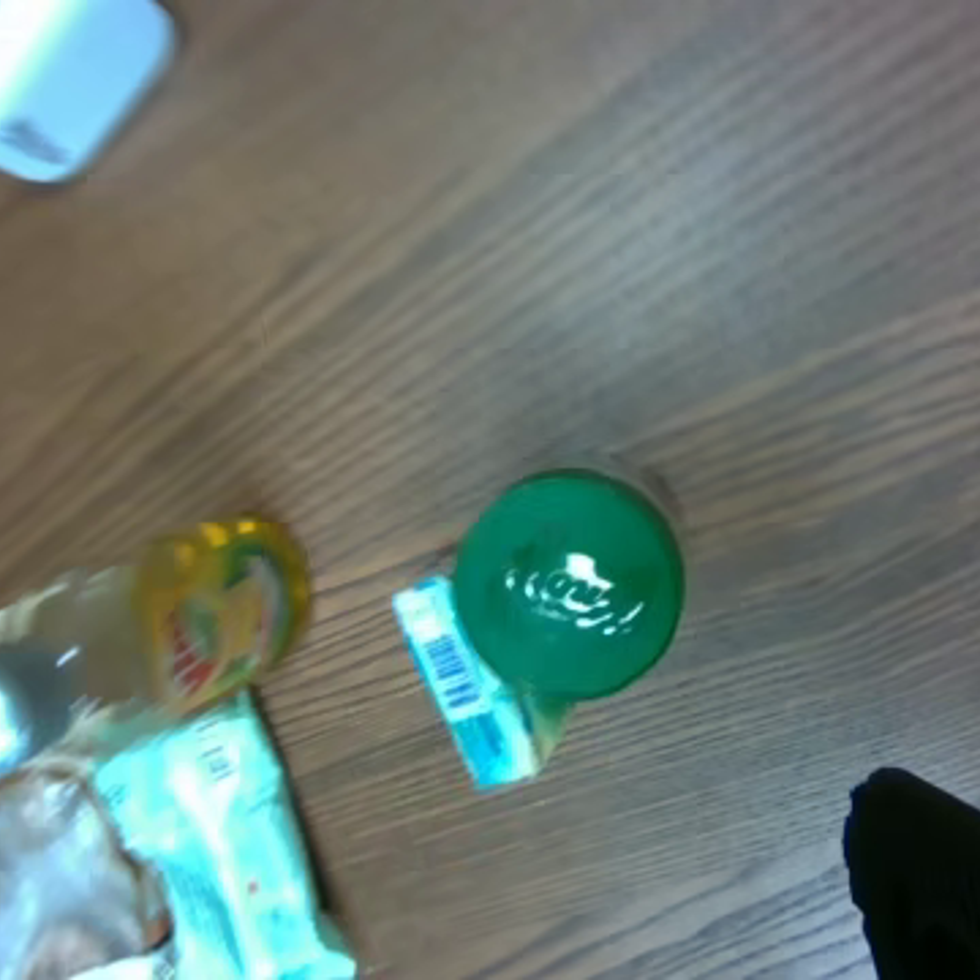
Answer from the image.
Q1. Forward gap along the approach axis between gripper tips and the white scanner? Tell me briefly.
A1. That'd be 0.284 m.

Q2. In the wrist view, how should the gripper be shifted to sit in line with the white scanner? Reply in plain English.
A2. 0.152 m to the left and 0.075 m up in the gripper's frame.

